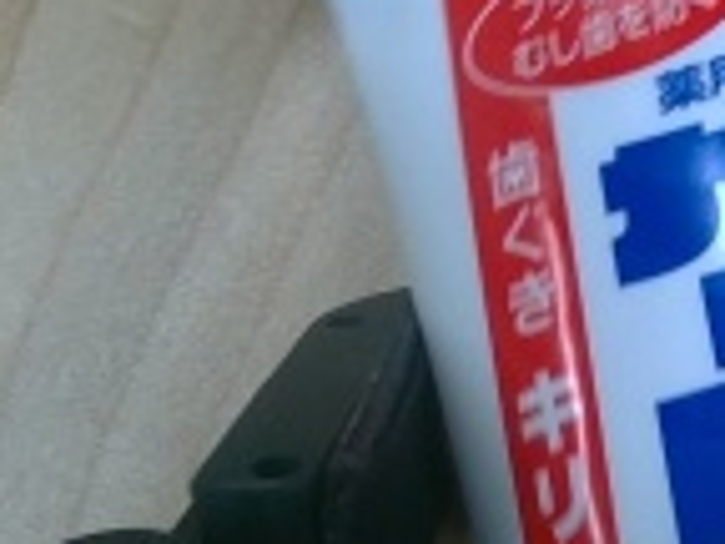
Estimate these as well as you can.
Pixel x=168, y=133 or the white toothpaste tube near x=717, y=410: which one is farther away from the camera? pixel x=168, y=133
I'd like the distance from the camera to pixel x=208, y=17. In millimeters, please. 119 millimeters
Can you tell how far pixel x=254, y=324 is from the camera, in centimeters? 11.3 centimeters
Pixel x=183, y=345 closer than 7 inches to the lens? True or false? true
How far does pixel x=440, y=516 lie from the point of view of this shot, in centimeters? 9.0 centimeters
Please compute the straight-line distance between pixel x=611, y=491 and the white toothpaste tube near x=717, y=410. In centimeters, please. 1.0 centimeters
